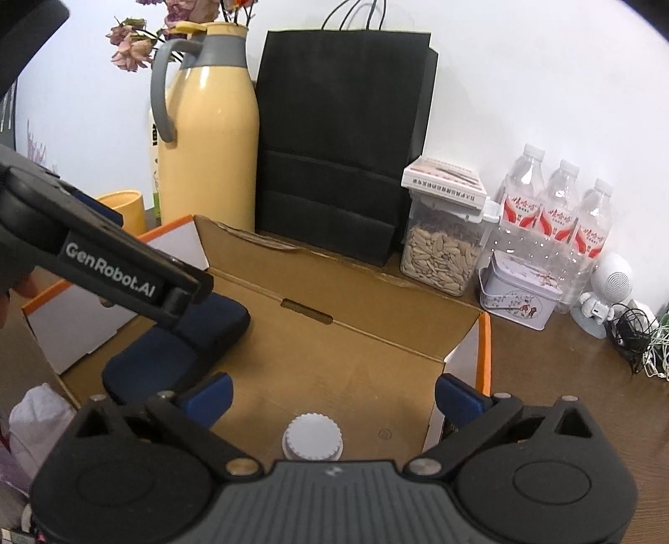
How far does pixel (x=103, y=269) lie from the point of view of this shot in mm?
94 mm
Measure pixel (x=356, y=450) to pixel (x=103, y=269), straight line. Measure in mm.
192 mm
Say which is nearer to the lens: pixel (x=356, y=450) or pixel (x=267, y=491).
pixel (x=267, y=491)
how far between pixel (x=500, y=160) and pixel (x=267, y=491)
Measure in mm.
502 mm
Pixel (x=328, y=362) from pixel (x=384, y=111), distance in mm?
300 mm
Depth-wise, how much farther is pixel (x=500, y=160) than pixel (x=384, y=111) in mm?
65 mm
